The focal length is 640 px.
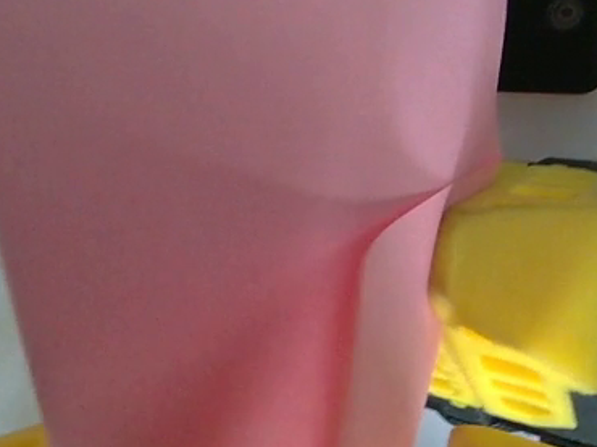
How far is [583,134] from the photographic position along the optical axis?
0.553 feet

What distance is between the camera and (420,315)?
102 millimetres

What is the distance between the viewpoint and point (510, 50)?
6.77 inches

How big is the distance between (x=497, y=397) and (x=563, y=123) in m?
0.080

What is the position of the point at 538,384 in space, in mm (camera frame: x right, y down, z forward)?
(42, 28, 112)

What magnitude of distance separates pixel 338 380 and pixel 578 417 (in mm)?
56

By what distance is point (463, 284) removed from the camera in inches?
4.01

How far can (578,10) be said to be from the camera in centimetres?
16.3

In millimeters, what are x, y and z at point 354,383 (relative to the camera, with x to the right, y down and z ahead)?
(8, 23, 90)

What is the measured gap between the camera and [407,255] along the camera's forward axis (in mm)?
97

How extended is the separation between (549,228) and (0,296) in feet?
0.730

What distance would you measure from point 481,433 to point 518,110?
110mm

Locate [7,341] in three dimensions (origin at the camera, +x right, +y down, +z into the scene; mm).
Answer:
(-122, 49, 258)

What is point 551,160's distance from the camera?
149 millimetres

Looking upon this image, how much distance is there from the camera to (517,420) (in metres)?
0.136

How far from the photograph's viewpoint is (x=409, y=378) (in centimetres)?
10.1
